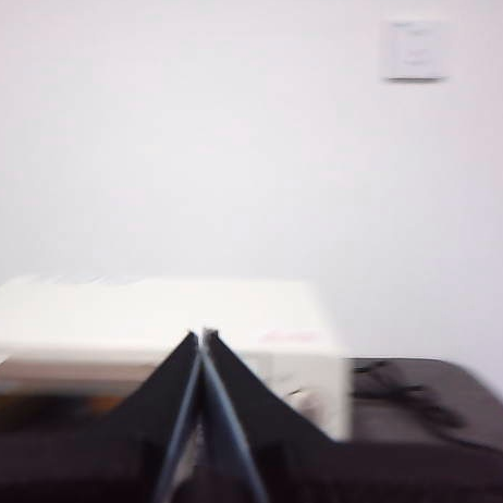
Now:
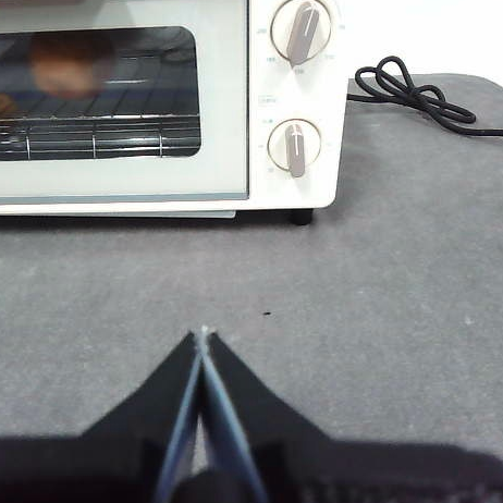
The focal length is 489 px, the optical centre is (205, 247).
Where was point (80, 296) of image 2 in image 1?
out of view
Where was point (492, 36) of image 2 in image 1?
[467, 334]
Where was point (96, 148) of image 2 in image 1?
hidden
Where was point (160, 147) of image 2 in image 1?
hidden
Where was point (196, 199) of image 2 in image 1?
out of view
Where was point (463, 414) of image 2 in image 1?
out of view
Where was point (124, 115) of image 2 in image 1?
hidden
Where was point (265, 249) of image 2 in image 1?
out of view
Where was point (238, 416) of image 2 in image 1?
on the gripper
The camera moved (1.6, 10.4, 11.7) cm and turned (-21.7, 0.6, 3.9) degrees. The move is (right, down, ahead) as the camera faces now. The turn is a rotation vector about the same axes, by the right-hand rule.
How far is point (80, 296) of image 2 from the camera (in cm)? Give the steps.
In image 1: out of view, so can't triangulate
Depth by eye ≈ 33.5 cm
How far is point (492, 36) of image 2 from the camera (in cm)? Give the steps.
In image 1: (467, 334)
Lens distortion: small
Without the rotation = (467, 334) rotated by (21.7, -0.6, -3.9) degrees = (462, 128)
Disparity in y = 128 - 36 = 92 px
Pixels from centre = 128 - 247 = -119 px
Depth = (focal length · move down - pixels from centre · move ahead) / disparity = (489 · 10.4 - (-119) · 11.7) / 92 = (5085.6 - (-1392.3)) / 92 = 6477.9 / 92 = 70.4 cm
